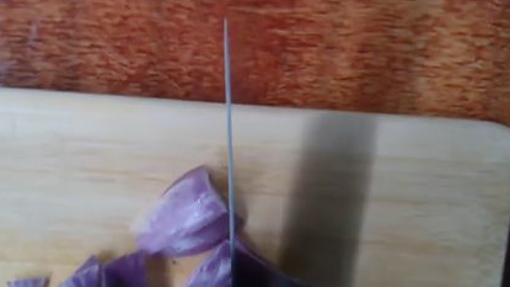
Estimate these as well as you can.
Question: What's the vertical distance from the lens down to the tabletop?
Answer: 267 millimetres

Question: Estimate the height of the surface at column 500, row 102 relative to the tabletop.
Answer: 0 millimetres

